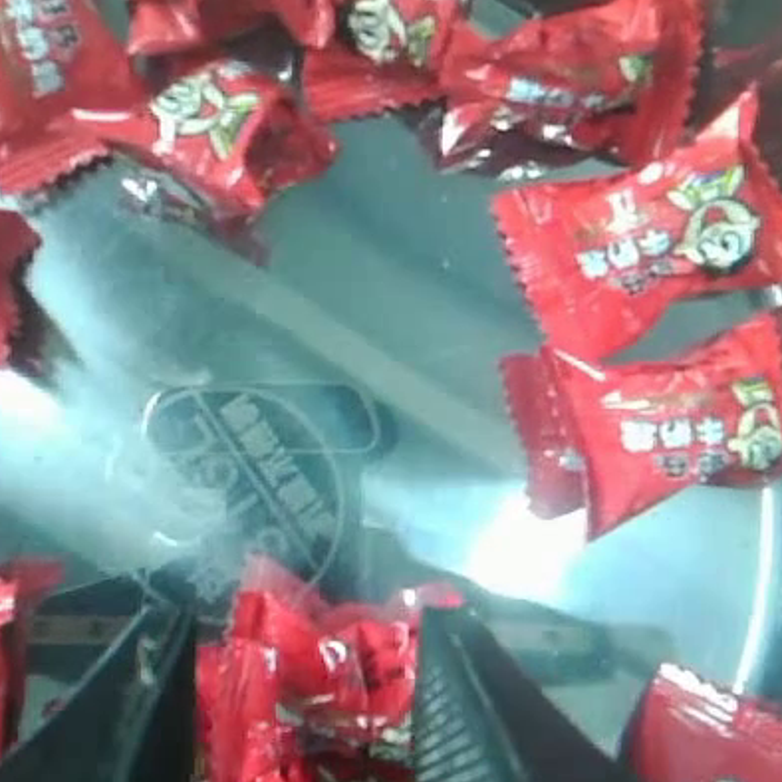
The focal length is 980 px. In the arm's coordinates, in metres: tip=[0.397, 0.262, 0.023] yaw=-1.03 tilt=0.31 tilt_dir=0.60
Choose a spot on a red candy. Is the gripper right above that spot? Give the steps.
Red candy: at (612, 249)
Spot straight below the gripper: (313, 634)
Error right in the picture ≈ 0.043 m
Error up in the picture ≈ 0.056 m
Picture right, in the arm's axes = (cos(yaw), sin(yaw)) = (cos(-1.03), sin(-1.03)) = (0.515, -0.857)
Picture up, in the arm's axes = (-sin(yaw), cos(yaw)) = (0.857, 0.515)
Move = error right · picture right + error up · picture up = 0.043 · (0.515, -0.857) + 0.056 · (0.857, 0.515) = (0.070, -0.008) m
Target = tip + move = (0.397, 0.262) + (0.070, -0.008) = (0.467, 0.254) m
Length of the move = √(0.070² + (-0.008)²) = 0.070 m
Lined up (within 0.02 m)? 0.070 ≥ 0.02, so no
